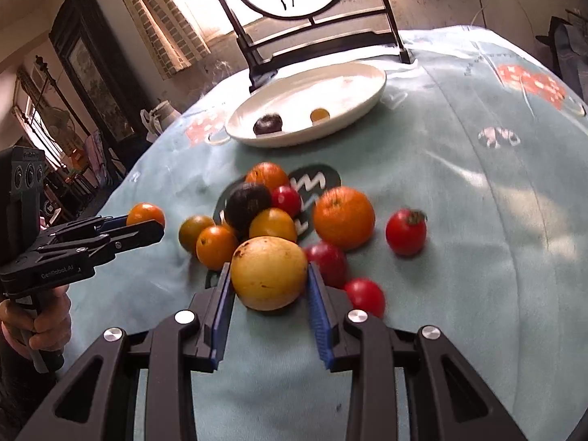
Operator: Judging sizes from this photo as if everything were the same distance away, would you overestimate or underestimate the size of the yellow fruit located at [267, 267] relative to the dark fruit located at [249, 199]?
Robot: Overestimate.
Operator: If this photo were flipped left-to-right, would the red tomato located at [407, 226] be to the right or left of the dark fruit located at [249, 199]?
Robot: Left.
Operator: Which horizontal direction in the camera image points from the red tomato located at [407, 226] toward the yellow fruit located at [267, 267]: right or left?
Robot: Left.
